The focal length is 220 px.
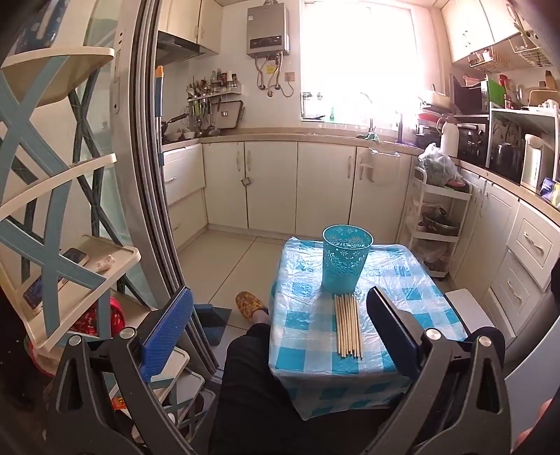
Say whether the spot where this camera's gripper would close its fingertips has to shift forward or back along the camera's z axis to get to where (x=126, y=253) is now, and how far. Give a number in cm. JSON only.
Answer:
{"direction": "forward", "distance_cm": 17.7}

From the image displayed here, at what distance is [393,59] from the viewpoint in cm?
126.8

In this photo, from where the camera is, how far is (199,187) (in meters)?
1.514

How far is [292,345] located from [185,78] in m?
2.246

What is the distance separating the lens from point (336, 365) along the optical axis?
359mm

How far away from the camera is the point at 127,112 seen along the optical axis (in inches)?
11.02

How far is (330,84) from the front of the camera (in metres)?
1.534

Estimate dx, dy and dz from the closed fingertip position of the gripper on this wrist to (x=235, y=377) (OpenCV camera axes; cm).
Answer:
(-8.6, 26.7, 22.4)

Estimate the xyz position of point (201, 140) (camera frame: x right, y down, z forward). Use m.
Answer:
(-0.561, -0.636, 1.423)

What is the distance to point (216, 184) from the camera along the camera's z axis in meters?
1.562

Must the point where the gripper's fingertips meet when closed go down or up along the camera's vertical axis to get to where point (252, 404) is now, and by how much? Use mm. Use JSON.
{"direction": "down", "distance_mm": 285}

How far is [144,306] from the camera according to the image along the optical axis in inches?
15.34

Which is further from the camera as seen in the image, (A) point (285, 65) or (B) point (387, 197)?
(A) point (285, 65)

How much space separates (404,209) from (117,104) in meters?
1.508

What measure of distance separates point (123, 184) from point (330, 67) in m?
1.890

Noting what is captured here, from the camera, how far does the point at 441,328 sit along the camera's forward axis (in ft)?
1.275

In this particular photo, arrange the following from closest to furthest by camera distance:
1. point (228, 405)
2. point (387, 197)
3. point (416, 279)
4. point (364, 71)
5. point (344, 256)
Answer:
point (228, 405) < point (344, 256) < point (416, 279) < point (387, 197) < point (364, 71)

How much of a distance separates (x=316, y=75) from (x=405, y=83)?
32.21 inches

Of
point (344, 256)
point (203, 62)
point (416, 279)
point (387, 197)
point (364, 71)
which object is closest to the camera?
point (344, 256)

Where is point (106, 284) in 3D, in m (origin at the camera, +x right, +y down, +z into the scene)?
(-0.243, 0.081, 0.226)

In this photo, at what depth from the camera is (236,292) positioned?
115.5cm

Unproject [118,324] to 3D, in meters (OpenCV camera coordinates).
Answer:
(-0.271, 0.164, 0.265)

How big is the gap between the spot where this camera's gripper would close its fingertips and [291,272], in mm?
528

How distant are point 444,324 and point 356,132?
1634 mm

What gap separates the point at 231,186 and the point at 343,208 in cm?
80.6

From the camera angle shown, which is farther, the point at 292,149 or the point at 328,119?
the point at 328,119

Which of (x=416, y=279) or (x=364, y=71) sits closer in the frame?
(x=416, y=279)
